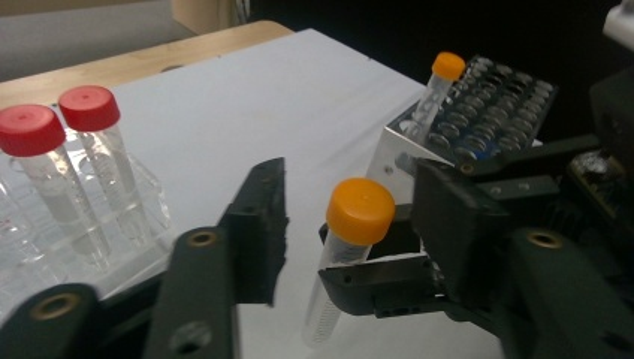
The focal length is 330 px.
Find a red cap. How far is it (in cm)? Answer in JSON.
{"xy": [87, 102], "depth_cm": 13.7}
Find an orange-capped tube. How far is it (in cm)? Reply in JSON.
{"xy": [359, 213], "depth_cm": 10.3}
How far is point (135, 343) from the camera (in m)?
0.061
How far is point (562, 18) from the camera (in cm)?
70.7
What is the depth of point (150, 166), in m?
0.285
